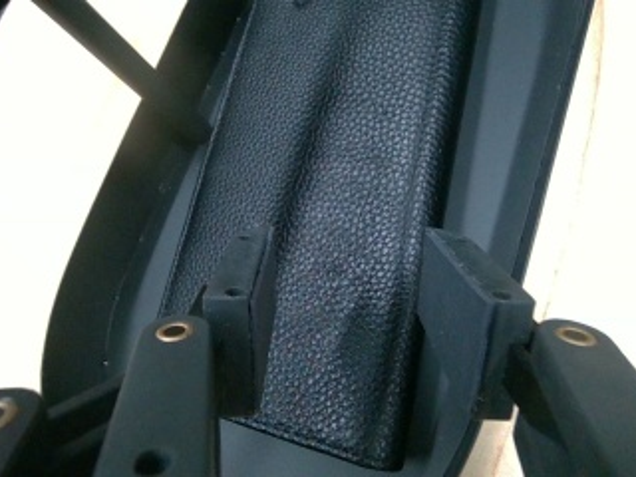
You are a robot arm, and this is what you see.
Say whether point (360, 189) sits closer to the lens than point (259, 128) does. yes
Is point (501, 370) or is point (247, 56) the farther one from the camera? point (247, 56)
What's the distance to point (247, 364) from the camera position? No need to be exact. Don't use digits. seventy-seven millimetres
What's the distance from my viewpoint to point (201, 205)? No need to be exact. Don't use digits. one hundred sixty-five millimetres
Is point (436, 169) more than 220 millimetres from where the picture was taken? no
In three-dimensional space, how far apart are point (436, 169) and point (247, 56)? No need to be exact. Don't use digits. ninety-nine millimetres
